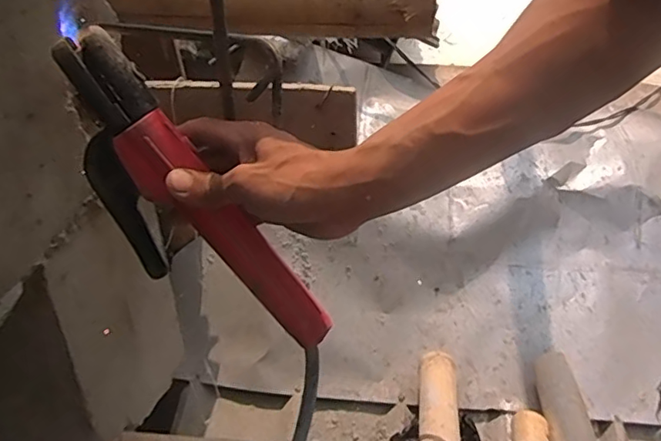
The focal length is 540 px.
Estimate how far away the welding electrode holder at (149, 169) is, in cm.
36.6
